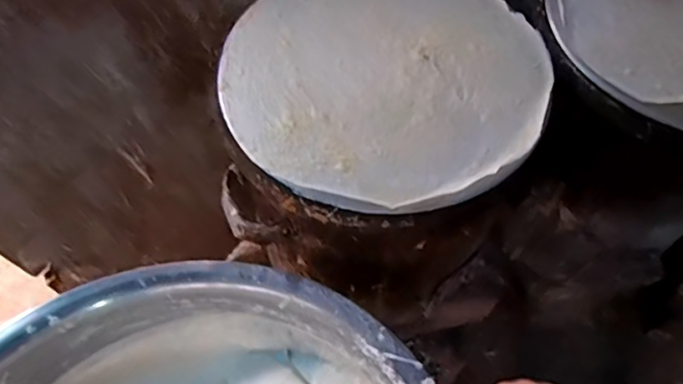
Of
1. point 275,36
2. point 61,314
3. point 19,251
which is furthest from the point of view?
point 19,251

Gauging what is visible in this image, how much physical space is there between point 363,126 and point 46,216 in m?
0.587

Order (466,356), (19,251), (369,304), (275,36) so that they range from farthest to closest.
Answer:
(466,356) > (19,251) > (369,304) > (275,36)

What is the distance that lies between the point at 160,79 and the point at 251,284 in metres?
0.485

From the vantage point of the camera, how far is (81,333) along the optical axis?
59.6 centimetres

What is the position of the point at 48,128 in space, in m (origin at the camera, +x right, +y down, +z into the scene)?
(-0.425, -0.094, 0.821)

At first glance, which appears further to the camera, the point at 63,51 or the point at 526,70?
the point at 63,51

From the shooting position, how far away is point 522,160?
534mm

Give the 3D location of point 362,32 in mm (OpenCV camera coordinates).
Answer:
(26, -194, 637)

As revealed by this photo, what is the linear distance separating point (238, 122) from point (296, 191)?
105 millimetres

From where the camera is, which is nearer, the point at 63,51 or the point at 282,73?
the point at 282,73

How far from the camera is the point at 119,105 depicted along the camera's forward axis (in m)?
0.902

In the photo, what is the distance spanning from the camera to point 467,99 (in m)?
0.575

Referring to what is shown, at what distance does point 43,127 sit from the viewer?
81.3 centimetres

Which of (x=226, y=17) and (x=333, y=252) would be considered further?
(x=226, y=17)

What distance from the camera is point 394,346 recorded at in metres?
0.567

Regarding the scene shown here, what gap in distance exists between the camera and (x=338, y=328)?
58.7 cm

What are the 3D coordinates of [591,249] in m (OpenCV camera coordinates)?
(0.417, 0.097, 0.858)

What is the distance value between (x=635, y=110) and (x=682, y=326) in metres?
0.881

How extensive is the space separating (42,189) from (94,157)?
0.313ft

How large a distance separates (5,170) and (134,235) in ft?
1.131

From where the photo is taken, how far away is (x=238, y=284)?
0.603 metres

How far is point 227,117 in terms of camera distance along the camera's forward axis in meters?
0.582
